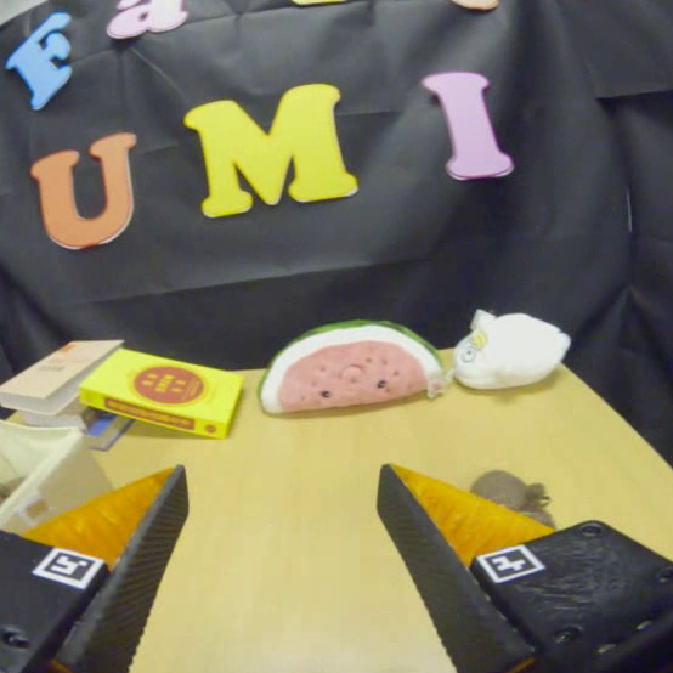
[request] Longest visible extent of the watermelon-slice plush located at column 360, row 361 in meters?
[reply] It's 0.287 m long.
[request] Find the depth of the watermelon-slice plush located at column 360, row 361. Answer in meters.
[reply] Somewhere near 0.606 m.
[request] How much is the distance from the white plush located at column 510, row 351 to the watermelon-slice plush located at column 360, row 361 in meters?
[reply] Looks like 0.251 m.
